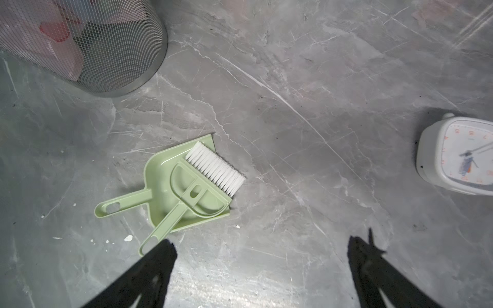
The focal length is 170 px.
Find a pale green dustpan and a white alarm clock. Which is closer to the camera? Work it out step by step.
Pale green dustpan: pixel (183, 199), depth ≈ 27.7 cm
White alarm clock: pixel (454, 158), depth ≈ 23.1 cm
Compare the depths: 23.1 < 27.7
Closer: white alarm clock
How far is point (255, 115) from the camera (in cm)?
30.9
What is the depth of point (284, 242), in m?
0.254
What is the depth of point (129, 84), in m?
0.331
